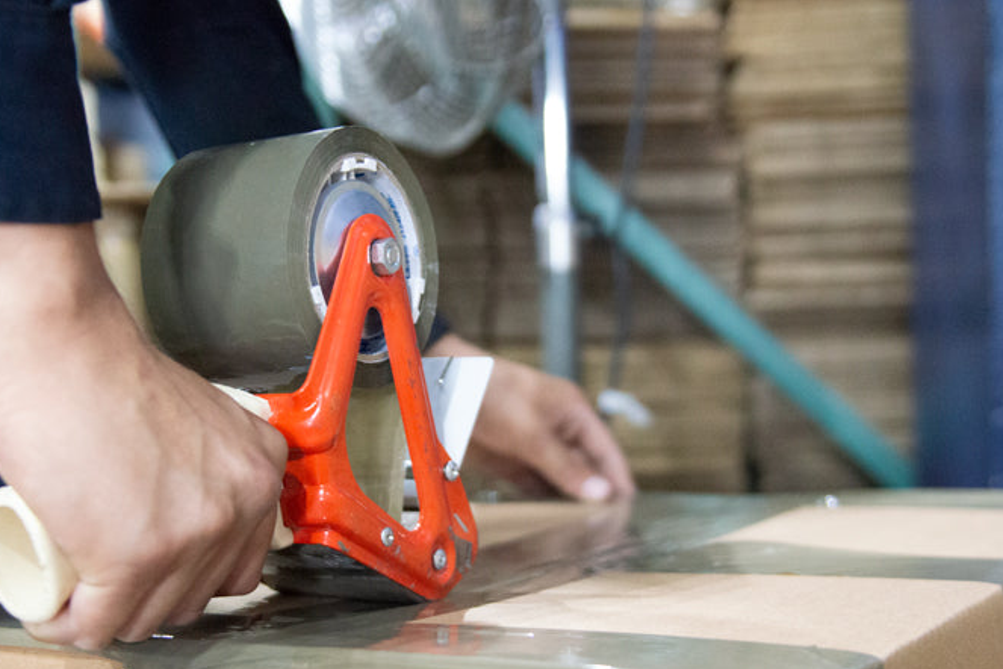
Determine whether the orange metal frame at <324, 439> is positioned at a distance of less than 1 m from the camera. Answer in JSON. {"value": true}
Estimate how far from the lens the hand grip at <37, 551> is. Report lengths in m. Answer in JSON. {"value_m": 0.572}
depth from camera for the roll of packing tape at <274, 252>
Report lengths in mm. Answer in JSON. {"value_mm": 646}
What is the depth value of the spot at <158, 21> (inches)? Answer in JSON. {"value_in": 32.9}
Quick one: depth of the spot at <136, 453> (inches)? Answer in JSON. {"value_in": 22.4}
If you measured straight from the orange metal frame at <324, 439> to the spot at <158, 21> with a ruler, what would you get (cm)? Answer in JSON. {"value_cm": 29.3}
